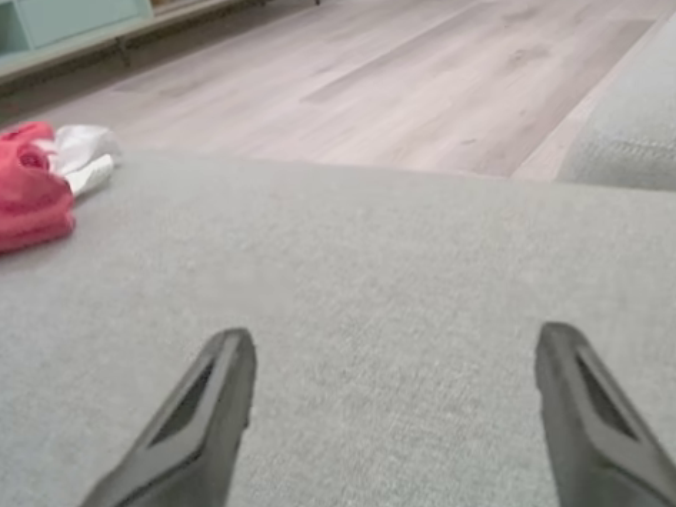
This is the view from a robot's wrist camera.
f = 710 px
When you look at this photo, can you tell me which of the two, point (42,303) or point (282,499), is positioned farther away from the camera that took it? Use a full sentence. Of point (42,303) and point (282,499), the more distant from the viewpoint is point (42,303).
Depth to point (435,107), please. Use a full sentence. Point (435,107) sits 168 centimetres from the camera.
Find the distance between point (290,20) and the camera. Use a full sentence. Point (290,20) sits 282 centimetres from the camera.
In three-dimensional space, how far apart are point (435,107) and point (42,303)? Use a full sentence. The distance separating point (435,107) and point (42,303) is roughly 144 centimetres.
Let me check the distance from point (282,499) to point (169,80). Use a full sentence. The real-world distance between point (282,499) and point (169,80) is approximately 221 centimetres.
